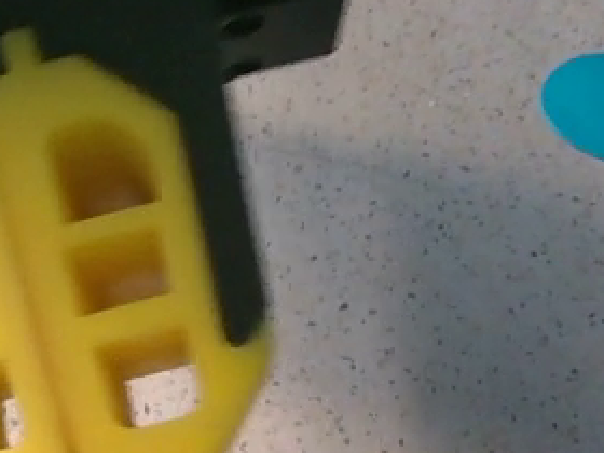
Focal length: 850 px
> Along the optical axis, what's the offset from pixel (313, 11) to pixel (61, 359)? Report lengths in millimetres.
approximately -48 millimetres
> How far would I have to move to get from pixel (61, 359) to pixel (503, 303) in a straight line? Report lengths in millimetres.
approximately 296 millimetres
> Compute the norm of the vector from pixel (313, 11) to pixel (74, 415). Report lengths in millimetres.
approximately 76 millimetres
